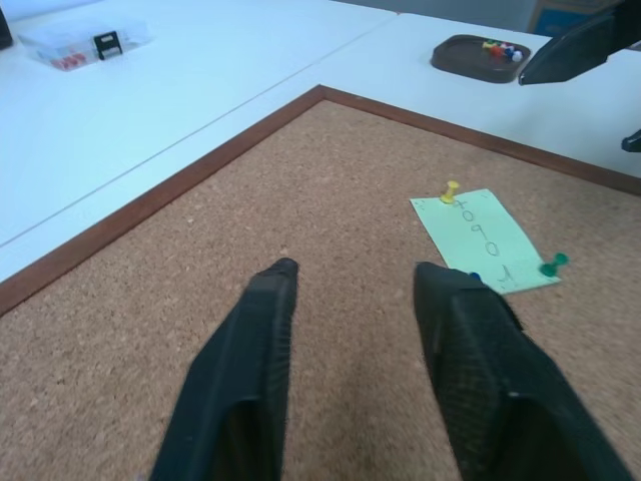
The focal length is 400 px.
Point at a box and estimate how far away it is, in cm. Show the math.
Position in the image: (67, 45)
Edges: (28, 53), (148, 32)
Apparent size = √((148 - 28)² + (53 - 32)²) = 122 px
Actual size ≈ 13.2 cm
Distance from the camera = focal length × actual size / apparent size = 400 × 13.2 / 122 = 43.3 cm
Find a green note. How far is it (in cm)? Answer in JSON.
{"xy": [479, 239], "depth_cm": 21.1}
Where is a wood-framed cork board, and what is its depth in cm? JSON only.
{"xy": [105, 323], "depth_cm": 17.4}
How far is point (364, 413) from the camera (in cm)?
14.6
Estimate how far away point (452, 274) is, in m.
0.094
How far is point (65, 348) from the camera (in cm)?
16.5
